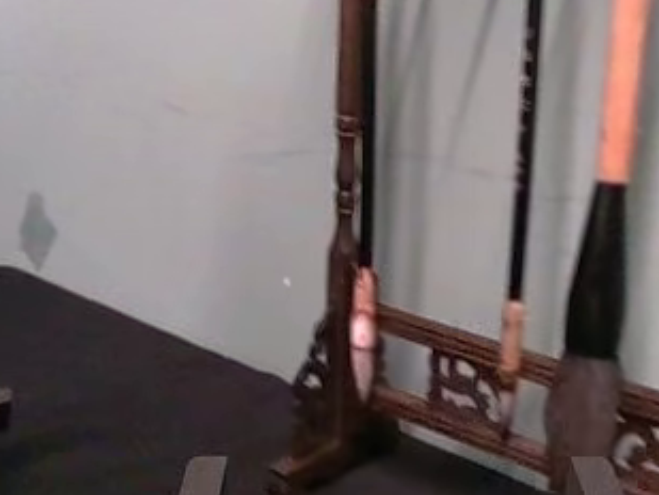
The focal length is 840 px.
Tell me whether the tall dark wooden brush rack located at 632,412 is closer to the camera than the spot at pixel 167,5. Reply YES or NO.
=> YES
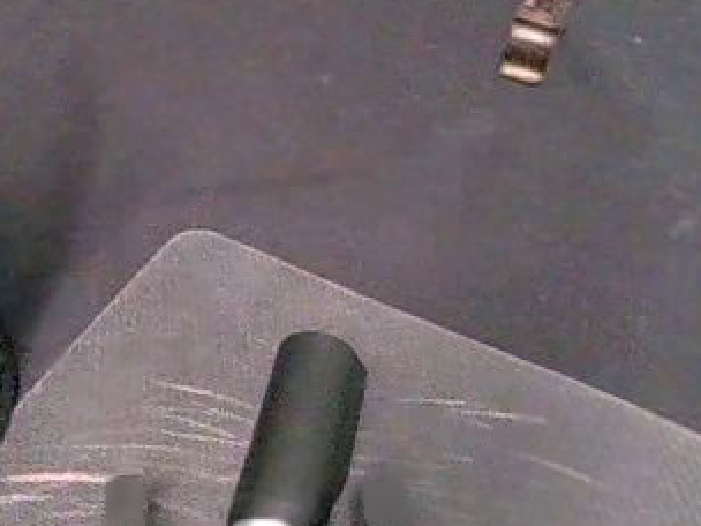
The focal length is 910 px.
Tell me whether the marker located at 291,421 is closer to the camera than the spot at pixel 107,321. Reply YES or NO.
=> YES
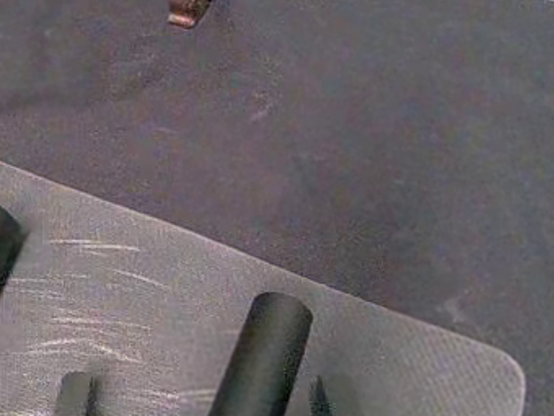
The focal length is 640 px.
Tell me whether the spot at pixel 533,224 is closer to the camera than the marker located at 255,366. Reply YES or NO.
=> NO
